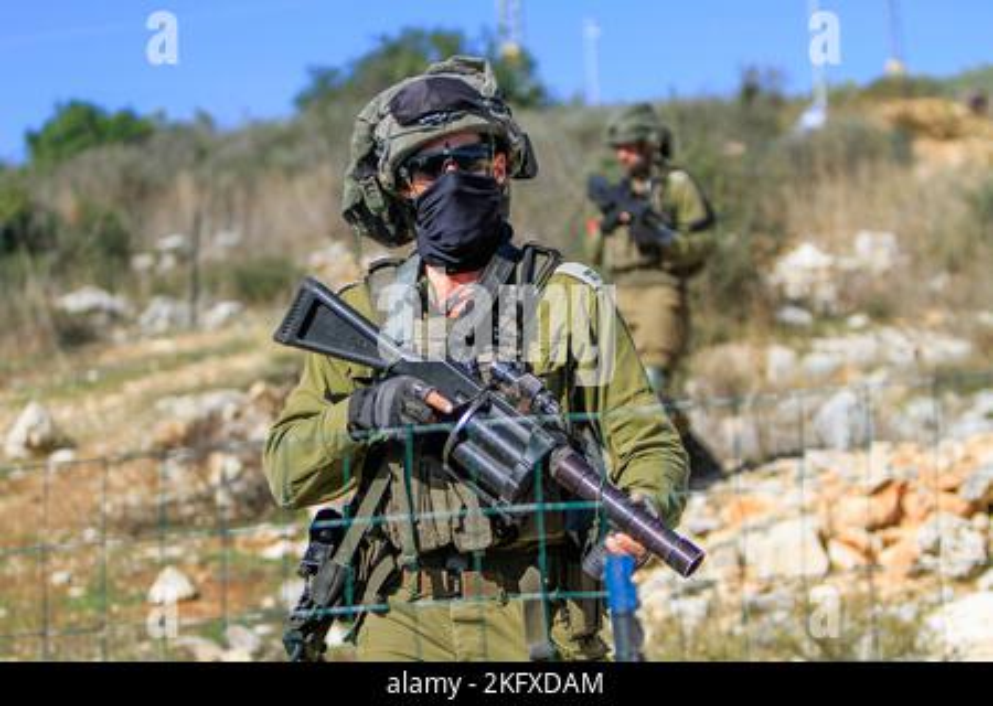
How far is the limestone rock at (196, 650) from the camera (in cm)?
721.9
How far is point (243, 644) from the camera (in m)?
7.336
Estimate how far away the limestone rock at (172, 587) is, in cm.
812.9
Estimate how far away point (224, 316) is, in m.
15.586
